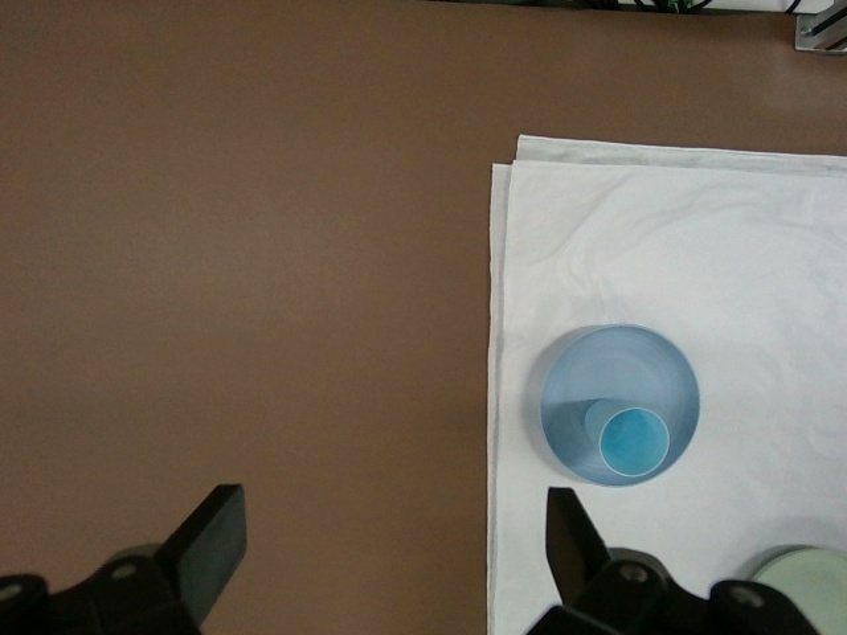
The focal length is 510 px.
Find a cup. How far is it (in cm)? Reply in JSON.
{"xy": [633, 441], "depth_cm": 58.9}
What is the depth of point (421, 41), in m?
0.611
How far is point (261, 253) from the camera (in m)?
0.614
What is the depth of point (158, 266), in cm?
61.0
